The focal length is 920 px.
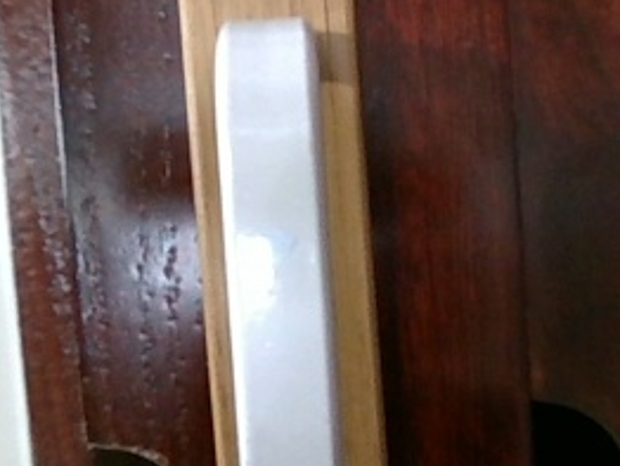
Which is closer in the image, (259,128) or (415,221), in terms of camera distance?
(259,128)

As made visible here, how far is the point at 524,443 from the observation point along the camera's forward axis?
17.2 cm

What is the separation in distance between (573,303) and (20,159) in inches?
4.23

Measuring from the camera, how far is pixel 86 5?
0.564 feet

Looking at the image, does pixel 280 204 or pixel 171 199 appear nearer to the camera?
pixel 280 204

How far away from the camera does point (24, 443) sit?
0.179 m

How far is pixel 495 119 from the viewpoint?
0.169 meters

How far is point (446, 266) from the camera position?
17.1 centimetres

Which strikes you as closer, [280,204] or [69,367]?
[280,204]

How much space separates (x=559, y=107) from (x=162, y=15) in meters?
0.076

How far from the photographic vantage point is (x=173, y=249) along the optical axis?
0.175m

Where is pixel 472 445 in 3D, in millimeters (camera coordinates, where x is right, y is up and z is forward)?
(31, -41, 173)

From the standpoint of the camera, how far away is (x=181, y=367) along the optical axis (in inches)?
6.95

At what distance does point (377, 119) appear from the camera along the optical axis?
0.559ft

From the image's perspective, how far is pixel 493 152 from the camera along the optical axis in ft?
0.556

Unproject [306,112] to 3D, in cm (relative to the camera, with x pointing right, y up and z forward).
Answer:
(0.0, 1.8, 13.7)

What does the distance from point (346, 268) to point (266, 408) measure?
0.105 ft

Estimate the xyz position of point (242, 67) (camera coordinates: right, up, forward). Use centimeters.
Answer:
(-1.0, 2.5, 13.8)

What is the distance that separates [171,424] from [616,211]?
94 mm

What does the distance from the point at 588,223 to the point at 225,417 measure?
7.5cm

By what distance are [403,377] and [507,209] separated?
37 mm
